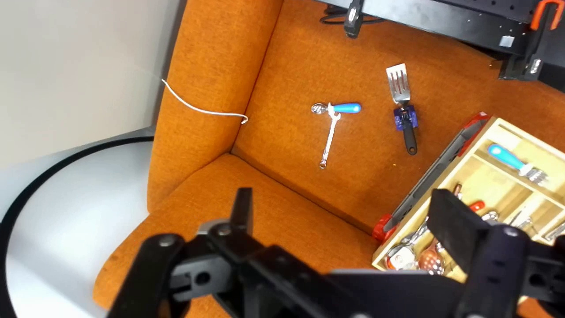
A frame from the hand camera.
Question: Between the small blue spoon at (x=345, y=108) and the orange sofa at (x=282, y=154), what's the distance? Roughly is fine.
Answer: around 25 cm

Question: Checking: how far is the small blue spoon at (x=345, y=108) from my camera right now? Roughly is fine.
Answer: around 87 cm

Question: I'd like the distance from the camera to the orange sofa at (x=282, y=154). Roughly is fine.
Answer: around 101 cm

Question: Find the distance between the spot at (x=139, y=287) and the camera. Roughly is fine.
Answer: around 9 cm

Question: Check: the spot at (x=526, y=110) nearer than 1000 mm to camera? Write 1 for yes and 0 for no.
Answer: 1

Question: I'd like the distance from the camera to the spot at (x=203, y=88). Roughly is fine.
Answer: around 86 cm

